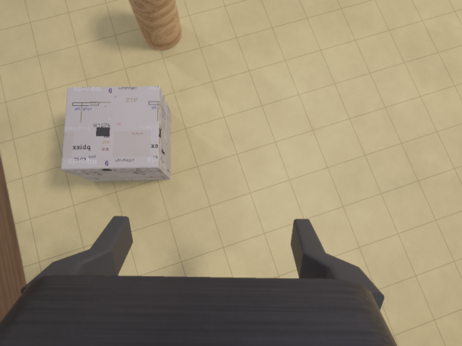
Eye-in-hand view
Measured from the camera, the spot at <133, 170> is 22.5 centimeters away.
Measured from the camera, the cylinder @ <158, 22> is 25.3 centimeters away.
Measured from the camera, the box @ <117, 133> is 22.0 centimeters away.
Measured from the camera, the spot at <334, 92> is 29.0 centimeters away.
Measured from the camera, the spot at <340, 163> is 27.7 centimeters away.
Measured from the camera, the spot at <443, 155> is 28.1 centimeters away.
